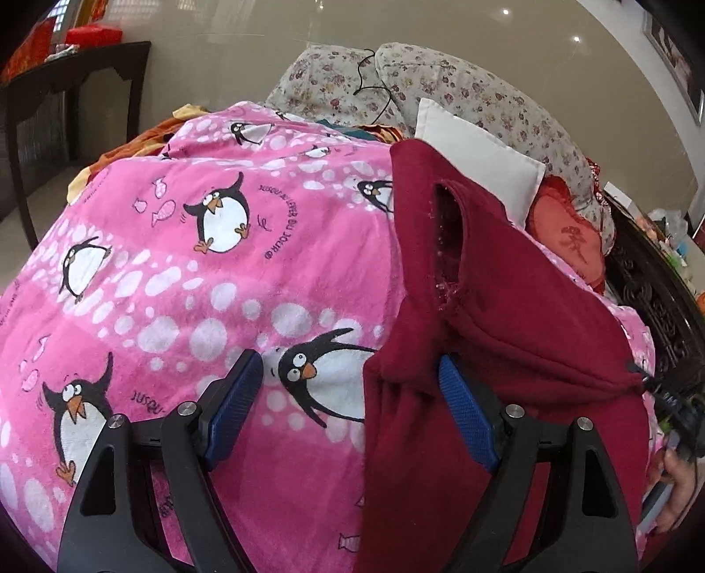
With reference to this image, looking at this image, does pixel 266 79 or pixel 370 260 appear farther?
pixel 266 79

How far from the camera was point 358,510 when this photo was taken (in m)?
0.088

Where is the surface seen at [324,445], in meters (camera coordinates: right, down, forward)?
(-0.010, 0.066, 0.101)

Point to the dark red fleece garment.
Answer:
(506, 334)

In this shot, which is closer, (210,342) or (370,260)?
(210,342)

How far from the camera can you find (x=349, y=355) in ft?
0.397

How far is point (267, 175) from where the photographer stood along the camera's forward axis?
15.6cm

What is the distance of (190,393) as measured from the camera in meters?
0.091

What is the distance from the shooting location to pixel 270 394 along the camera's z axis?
0.107 metres

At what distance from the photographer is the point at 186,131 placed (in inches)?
9.58

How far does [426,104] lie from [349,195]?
621 millimetres

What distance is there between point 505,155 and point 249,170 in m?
0.690

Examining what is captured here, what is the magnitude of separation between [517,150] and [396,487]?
0.871 metres

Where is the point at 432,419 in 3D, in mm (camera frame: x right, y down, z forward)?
(38, 59, 108)

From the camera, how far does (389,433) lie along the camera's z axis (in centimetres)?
10.3

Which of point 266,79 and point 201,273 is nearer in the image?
point 201,273

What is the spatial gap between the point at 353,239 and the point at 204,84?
4.214 feet

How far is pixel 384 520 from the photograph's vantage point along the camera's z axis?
0.280 ft
